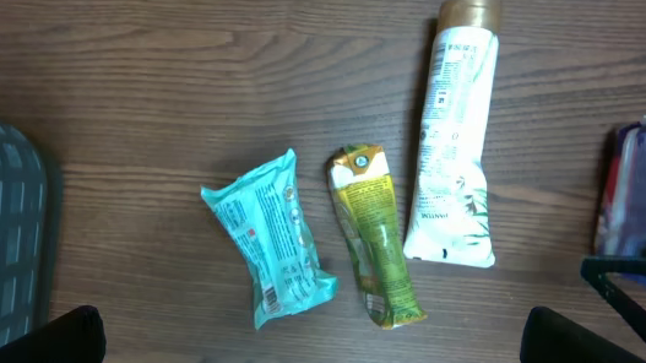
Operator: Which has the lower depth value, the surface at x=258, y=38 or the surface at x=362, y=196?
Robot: The surface at x=362, y=196.
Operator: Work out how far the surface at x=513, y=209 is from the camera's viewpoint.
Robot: 350mm.
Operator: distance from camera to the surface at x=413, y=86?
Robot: 351mm.
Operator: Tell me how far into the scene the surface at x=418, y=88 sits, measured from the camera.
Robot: 351mm.
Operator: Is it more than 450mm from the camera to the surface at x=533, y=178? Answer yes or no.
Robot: No.
